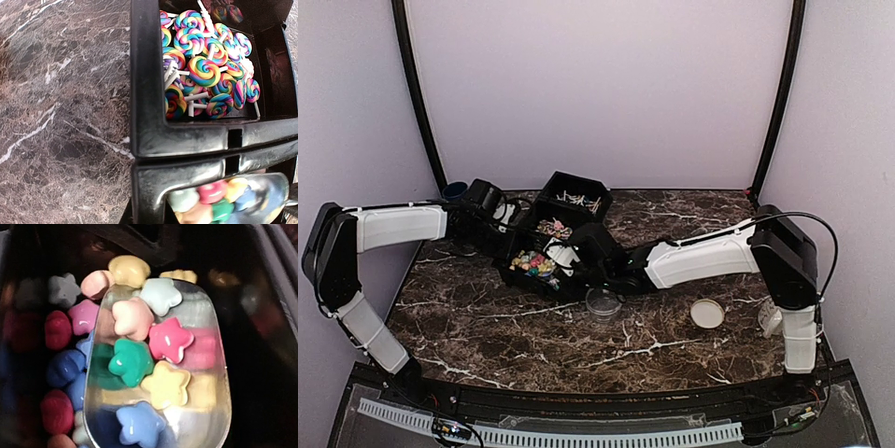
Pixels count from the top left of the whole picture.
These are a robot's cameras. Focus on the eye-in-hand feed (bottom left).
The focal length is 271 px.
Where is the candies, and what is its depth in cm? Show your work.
Pixel: (147, 361)
Endpoints: (125, 385), (138, 341)
Size in pixels = sqrt((138 - 125)**2 + (385 - 341)**2) = 46 px
Real size ~ 2.3 cm
Depth = focal length * real size / size in pixels = 271 * 2.3 / 46 = 13.5 cm
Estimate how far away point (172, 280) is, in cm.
15.0
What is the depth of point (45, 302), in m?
0.142
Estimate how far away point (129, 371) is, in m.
0.125
